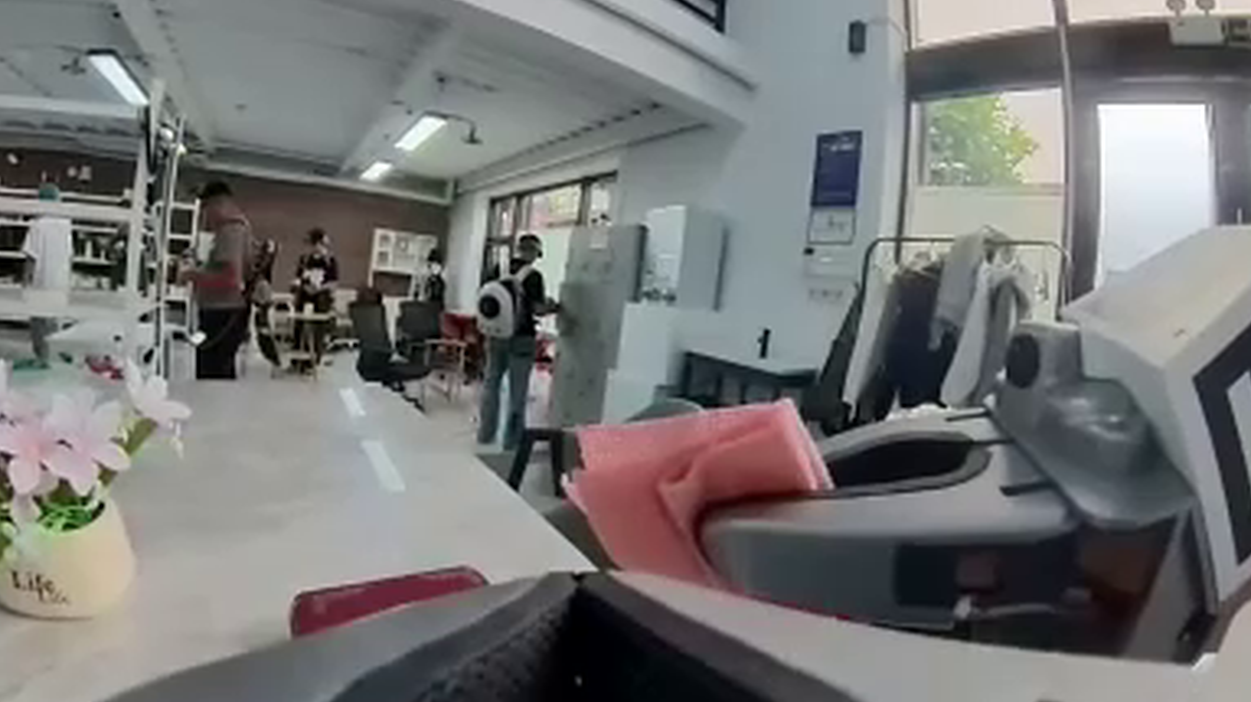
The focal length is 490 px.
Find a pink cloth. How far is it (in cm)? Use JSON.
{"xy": [645, 488], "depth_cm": 15.2}
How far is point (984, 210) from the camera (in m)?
2.15
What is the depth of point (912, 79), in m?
2.36
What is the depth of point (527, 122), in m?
4.36
